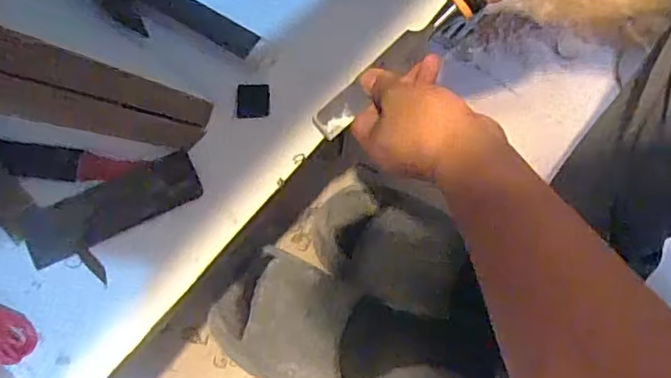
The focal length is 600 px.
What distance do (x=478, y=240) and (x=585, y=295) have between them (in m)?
0.067

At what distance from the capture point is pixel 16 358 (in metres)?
0.406

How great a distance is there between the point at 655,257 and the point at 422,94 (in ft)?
0.864

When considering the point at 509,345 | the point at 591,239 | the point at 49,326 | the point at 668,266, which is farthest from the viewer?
the point at 668,266

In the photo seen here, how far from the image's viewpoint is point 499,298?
0.326m

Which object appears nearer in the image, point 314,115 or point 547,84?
point 314,115

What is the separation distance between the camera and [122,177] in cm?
46.4

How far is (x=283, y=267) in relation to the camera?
0.545 metres

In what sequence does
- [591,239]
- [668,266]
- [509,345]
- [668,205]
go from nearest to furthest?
[509,345] → [591,239] → [668,205] → [668,266]

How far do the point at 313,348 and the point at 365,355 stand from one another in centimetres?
4.6

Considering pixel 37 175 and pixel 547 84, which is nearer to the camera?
pixel 37 175

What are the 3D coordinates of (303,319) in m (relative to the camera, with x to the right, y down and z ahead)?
(-0.028, 0.116, 0.531)

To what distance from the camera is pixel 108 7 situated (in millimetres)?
522

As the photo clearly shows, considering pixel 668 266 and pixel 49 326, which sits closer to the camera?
pixel 49 326

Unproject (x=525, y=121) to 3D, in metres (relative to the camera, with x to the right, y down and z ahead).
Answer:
(0.222, -0.079, 0.697)

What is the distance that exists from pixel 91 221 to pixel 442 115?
10.81 inches

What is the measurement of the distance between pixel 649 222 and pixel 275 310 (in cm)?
32.8

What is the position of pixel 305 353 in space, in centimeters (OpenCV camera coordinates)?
(-2.6, 14.6, 53.0)

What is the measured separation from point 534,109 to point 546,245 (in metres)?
0.401

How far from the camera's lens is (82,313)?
1.433 ft

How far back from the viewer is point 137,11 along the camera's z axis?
1.709 ft

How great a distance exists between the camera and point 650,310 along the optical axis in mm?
292

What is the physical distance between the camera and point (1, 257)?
1.470 feet
